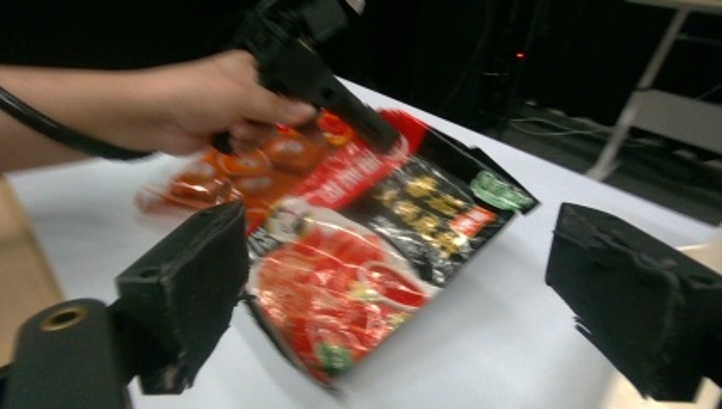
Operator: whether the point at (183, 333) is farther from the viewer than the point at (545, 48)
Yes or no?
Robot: no
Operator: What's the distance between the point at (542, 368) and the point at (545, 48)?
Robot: ~214.2 centimeters
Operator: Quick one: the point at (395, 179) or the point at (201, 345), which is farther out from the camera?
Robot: the point at (395, 179)
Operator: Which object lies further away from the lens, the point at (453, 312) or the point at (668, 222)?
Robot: the point at (668, 222)
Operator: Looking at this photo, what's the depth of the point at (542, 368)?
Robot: ~25.6 centimeters
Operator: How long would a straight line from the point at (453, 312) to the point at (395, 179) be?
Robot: ~11.5 centimeters
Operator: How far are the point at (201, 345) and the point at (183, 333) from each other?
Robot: ~0.8 centimeters
